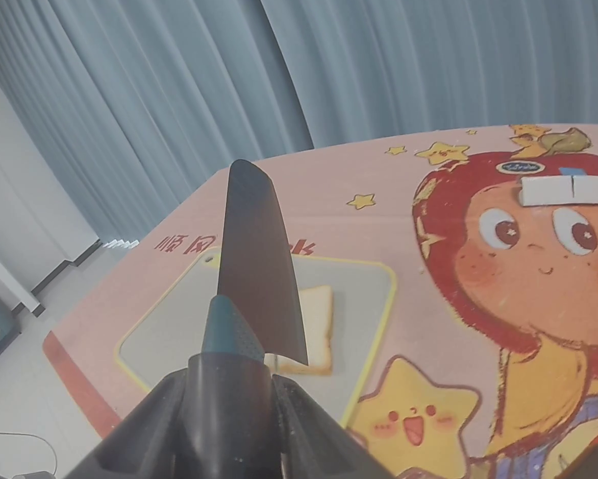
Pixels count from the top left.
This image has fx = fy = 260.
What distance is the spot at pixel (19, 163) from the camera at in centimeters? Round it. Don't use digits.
One hundred seventy-four centimetres.
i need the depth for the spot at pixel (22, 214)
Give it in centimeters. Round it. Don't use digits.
One hundred eighty-six centimetres.
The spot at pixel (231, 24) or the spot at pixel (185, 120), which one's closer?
The spot at pixel (231, 24).
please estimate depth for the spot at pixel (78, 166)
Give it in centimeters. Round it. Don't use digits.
One hundred seventy-nine centimetres.
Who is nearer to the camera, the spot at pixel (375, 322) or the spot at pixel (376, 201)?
The spot at pixel (375, 322).
